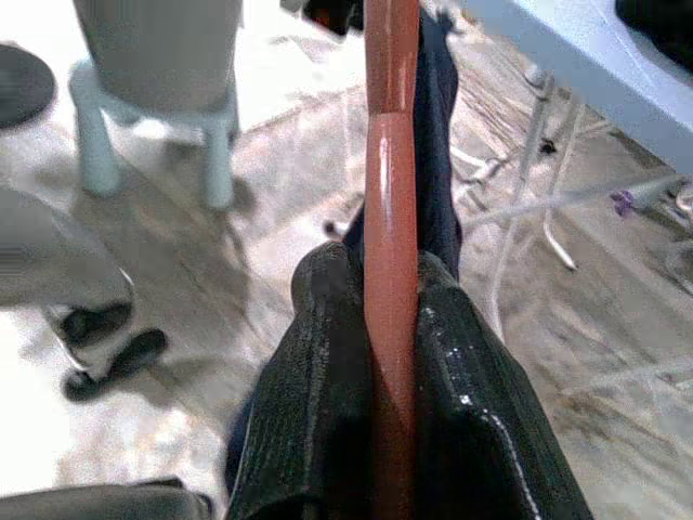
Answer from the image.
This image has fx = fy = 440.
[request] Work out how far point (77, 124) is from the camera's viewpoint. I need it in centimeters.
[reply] 84 cm.
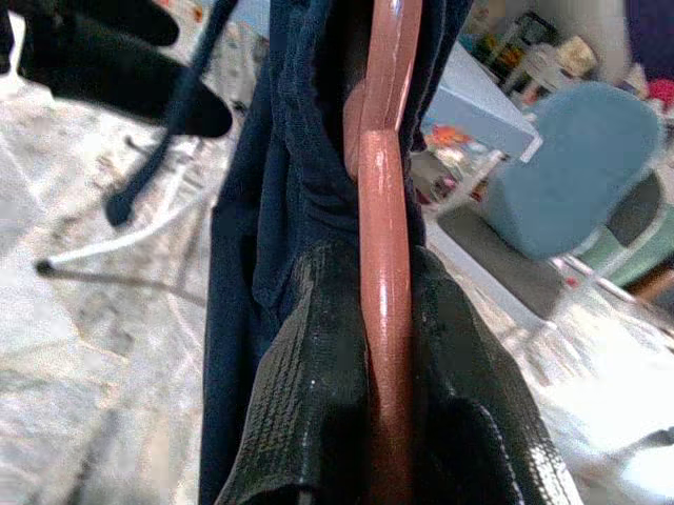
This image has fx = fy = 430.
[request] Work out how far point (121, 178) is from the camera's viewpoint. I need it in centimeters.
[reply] 116 cm.
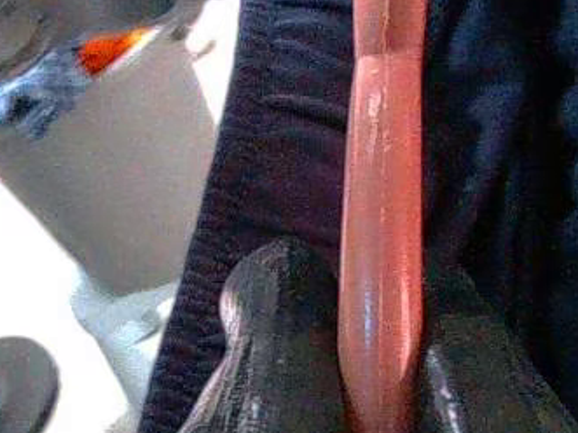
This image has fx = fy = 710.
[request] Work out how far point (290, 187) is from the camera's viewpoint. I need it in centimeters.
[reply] 12 cm.
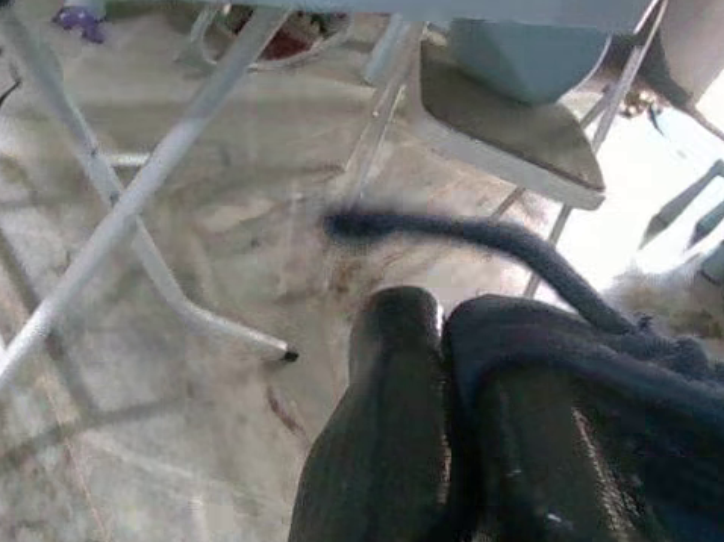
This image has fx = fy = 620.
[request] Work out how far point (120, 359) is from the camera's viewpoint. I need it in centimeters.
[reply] 89 cm.
